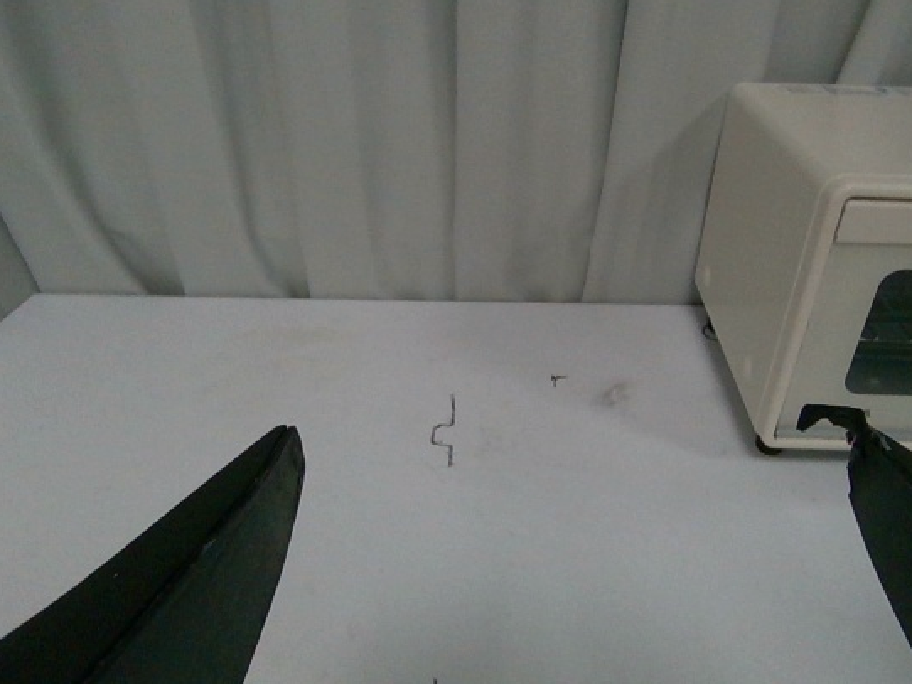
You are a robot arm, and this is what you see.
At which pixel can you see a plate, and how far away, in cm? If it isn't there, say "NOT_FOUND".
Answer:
NOT_FOUND
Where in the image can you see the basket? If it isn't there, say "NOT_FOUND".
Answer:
NOT_FOUND
remaining end effector advance to the oven? Tell me briefly. If it isn't there, say "NOT_FOUND".
Answer:
Approximately 23.7 centimeters.
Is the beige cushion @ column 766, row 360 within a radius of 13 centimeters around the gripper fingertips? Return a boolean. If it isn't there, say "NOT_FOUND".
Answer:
NOT_FOUND
